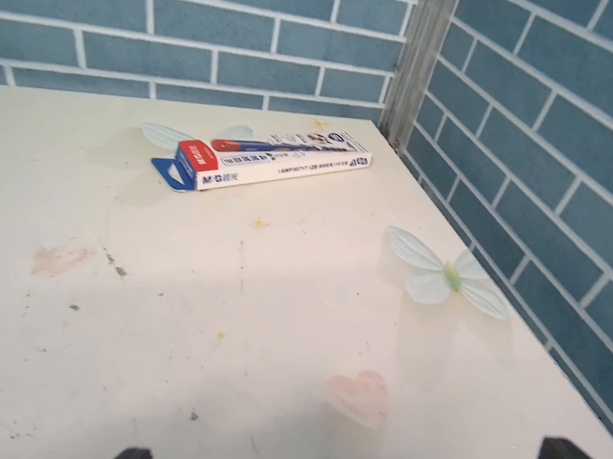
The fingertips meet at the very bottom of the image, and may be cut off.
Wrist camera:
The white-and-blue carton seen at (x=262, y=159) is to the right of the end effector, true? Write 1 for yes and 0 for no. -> 0
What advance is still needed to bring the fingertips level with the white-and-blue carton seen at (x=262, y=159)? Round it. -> Approx. 28 centimeters.
